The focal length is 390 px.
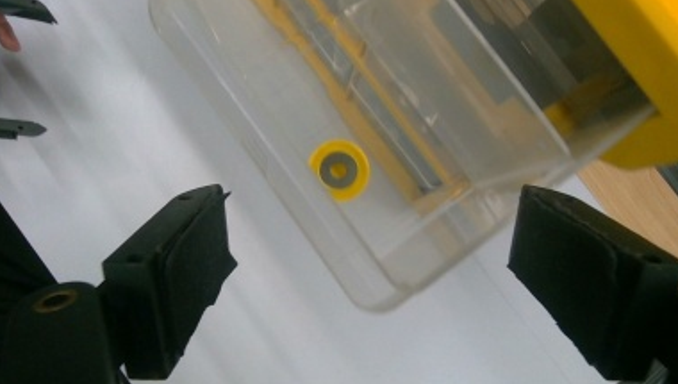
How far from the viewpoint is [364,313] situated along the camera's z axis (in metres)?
0.393

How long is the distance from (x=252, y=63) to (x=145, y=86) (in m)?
0.112

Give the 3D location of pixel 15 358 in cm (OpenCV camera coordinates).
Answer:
(-4.3, 2.2, 5.1)

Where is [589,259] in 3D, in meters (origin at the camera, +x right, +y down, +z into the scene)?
(0.048, 0.013, 0.074)

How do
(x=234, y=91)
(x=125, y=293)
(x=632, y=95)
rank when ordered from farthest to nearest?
(x=632, y=95) → (x=234, y=91) → (x=125, y=293)

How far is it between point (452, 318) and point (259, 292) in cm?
19.9

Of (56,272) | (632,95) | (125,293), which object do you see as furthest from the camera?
(56,272)

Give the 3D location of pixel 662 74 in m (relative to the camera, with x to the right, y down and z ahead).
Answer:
(0.090, -0.033, 0.108)

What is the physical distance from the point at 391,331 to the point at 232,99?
1.106 feet

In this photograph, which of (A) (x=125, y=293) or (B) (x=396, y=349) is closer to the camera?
(A) (x=125, y=293)

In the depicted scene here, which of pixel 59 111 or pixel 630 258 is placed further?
pixel 59 111

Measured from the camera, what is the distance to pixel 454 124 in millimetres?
169

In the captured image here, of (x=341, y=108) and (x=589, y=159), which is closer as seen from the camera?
(x=589, y=159)

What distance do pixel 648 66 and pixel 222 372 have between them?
1.292 ft

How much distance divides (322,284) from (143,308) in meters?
0.336

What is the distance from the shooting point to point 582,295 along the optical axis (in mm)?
76

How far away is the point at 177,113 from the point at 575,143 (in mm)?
365

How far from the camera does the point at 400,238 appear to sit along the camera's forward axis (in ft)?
1.327

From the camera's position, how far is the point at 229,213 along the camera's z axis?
39.3 cm

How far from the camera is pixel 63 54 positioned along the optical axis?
39.6 cm

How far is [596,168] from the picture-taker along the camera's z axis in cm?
44.6

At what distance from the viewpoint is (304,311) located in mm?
388

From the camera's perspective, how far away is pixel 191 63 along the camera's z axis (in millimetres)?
117
